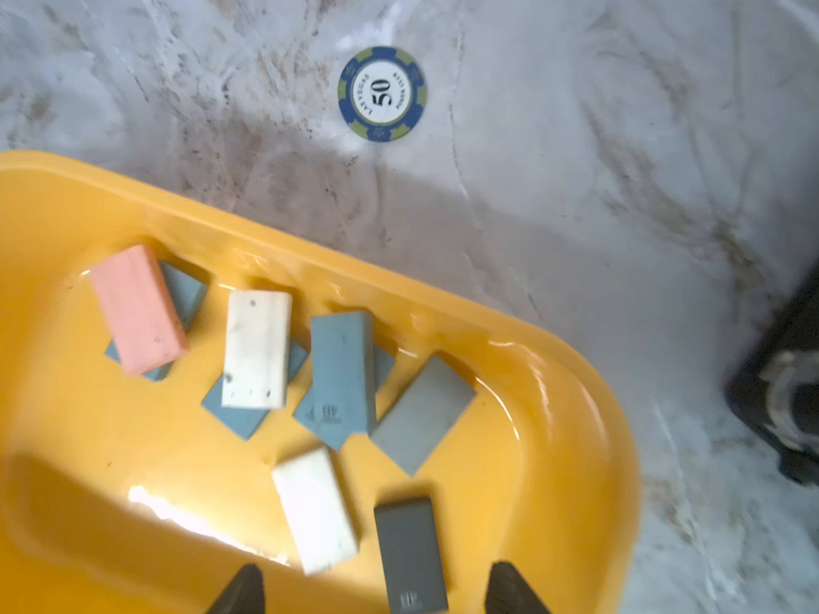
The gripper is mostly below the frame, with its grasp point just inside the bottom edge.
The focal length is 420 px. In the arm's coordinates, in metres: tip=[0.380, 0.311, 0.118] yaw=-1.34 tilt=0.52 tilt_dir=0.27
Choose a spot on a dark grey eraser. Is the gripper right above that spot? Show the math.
Dark grey eraser: at (410, 561)
Where the gripper would land: (384, 481)
Gap right in the picture ≈ 0.011 m
Gap up in the picture ≈ -0.028 m
Picture right, in the arm's axes = (cos(yaw), sin(yaw)) = (cos(-1.34), sin(-1.34)) = (0.229, -0.973)
Picture up, in the arm's axes = (-sin(yaw), cos(yaw)) = (0.973, 0.229)
Move = gap right × picture right + gap up × picture up = 0.011 × (0.229, -0.973) + (-0.028) × (0.973, 0.229) = (-0.025, -0.017) m
Goal = tip + move = (0.380, 0.311) + (-0.025, -0.017) = (0.355, 0.294) m
Distance to move = √((-0.025)² + (-0.017)²) = 0.030 m
Lined up (within 0.02 m)? 0.030 ≥ 0.02, so no
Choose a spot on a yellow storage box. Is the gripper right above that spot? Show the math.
Yellow storage box: at (625, 466)
Where the gripper would land: (384, 481)
Gap right in the picture ≈ 0.072 m
Gap up in the picture ≈ 0.020 m
Picture right, in the arm's axes = (cos(yaw), sin(yaw)) = (cos(-1.34), sin(-1.34)) = (0.229, -0.973)
Picture up, in the arm's axes = (-sin(yaw), cos(yaw)) = (0.973, 0.229)
Move = gap right × picture right + gap up × picture up = 0.072 × (0.229, -0.973) + 0.020 × (0.973, 0.229) = (0.036, -0.065) m
Goal = tip + move = (0.380, 0.311) + (0.036, -0.065) = (0.416, 0.246) m
Distance to move = √(0.036² + (-0.065)²) = 0.074 m
Lined up (within 0.02 m)? 0.074 ≥ 0.02, so no
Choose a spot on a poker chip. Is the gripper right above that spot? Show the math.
Poker chip: at (382, 94)
Where the gripper would land: (384, 481)
Gap right in the picture ≈ -0.002 m
Gap up in the picture ≈ 0.163 m
Picture right, in the arm's axes = (cos(yaw), sin(yaw)) = (cos(-1.34), sin(-1.34)) = (0.229, -0.973)
Picture up, in the arm's axes = (-sin(yaw), cos(yaw)) = (0.973, 0.229)
Move = gap right × picture right + gap up × picture up = -0.002 × (0.229, -0.973) + 0.163 × (0.973, 0.229) = (0.158, 0.039) m
Goal = tip + move = (0.380, 0.311) + (0.158, 0.039) = (0.538, 0.350) m
Distance to move = √(0.158² + 0.039²) = 0.163 m
Lined up (within 0.02 m)? 0.163 ≥ 0.02, so no
